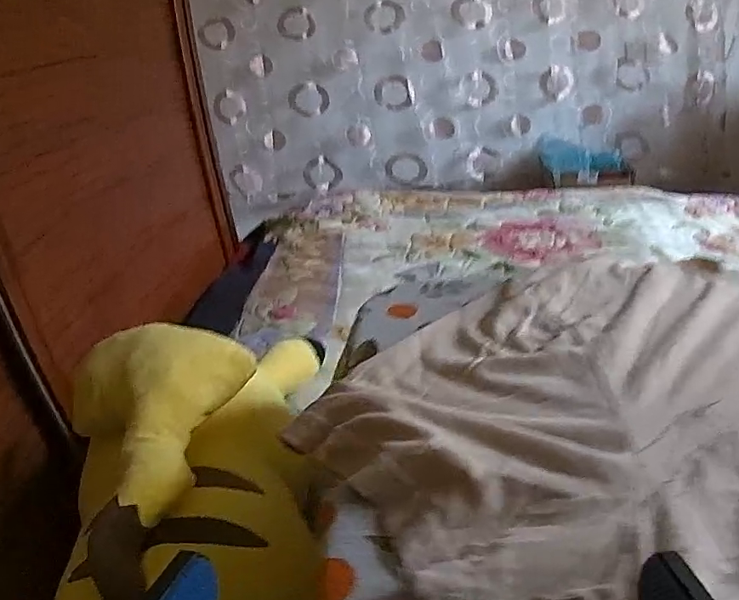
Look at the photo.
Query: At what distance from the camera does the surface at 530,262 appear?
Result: 97.6 centimetres
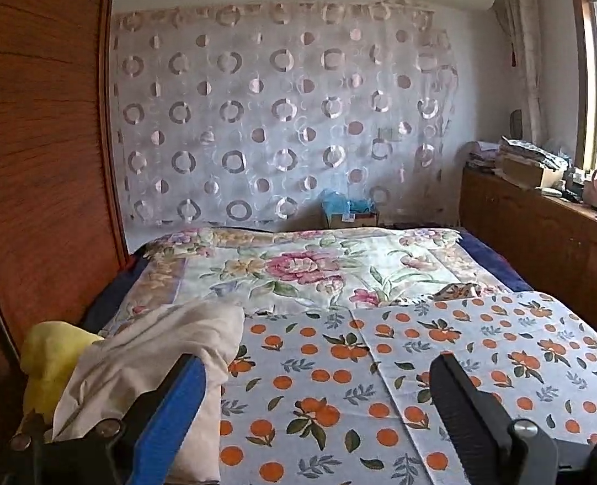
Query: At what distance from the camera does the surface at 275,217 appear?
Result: 211.1 centimetres
